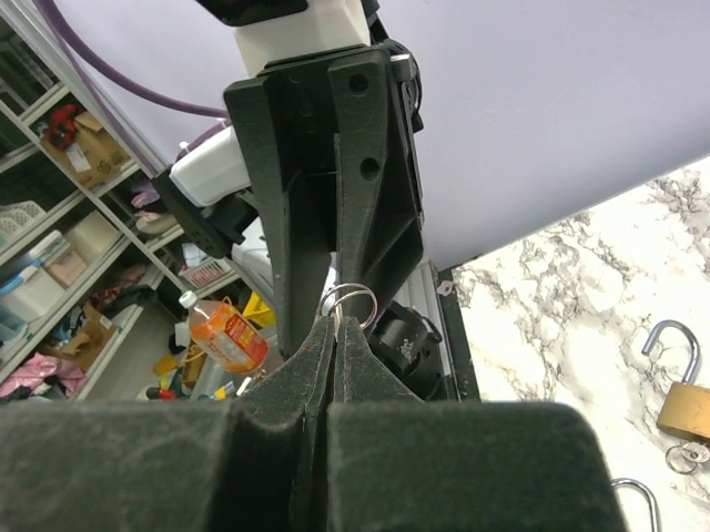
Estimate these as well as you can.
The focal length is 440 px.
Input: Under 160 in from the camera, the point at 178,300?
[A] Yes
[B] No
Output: [A]
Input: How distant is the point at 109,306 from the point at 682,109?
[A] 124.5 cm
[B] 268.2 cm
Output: [B]
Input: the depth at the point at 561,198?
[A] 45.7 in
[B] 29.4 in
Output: [B]
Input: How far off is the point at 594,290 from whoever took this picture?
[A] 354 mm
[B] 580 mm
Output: [B]
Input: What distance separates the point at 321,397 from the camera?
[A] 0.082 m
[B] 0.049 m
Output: [A]
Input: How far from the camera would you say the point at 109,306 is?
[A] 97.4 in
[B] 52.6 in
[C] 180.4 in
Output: [A]
